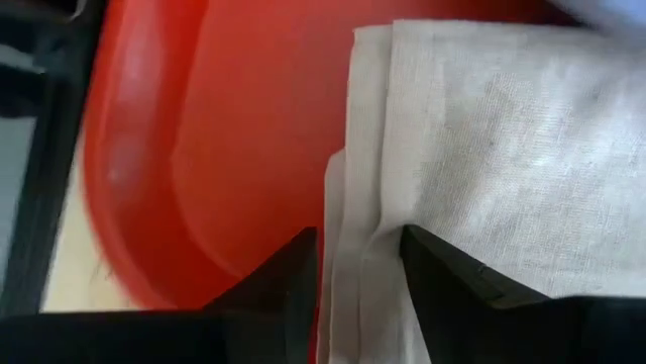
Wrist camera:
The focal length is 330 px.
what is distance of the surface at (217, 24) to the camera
Around 11.8 cm.
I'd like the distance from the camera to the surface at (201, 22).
About 11.9 cm.
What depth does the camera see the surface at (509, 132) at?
Looks like 10.0 cm.
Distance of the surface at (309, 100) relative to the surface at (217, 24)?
4.4 cm or so.
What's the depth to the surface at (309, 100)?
I'd estimate 11.4 cm.
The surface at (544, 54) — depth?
9.8 cm.
